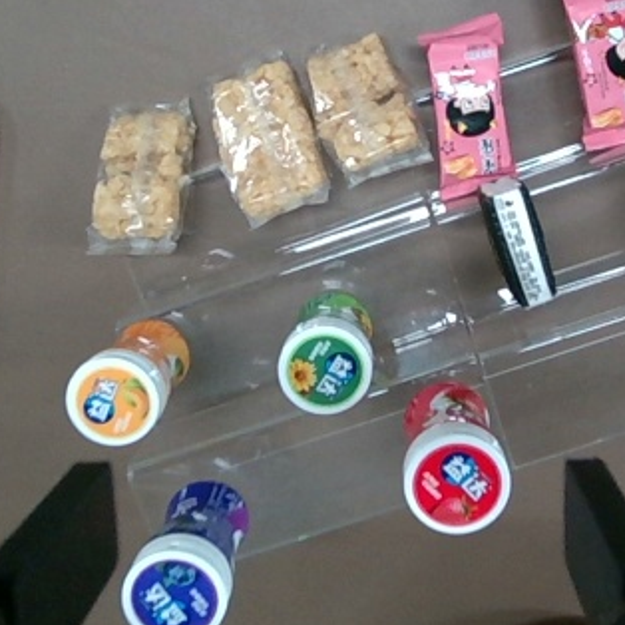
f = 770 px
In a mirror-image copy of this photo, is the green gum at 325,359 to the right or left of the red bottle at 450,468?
right
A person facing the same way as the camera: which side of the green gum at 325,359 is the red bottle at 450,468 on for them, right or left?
right
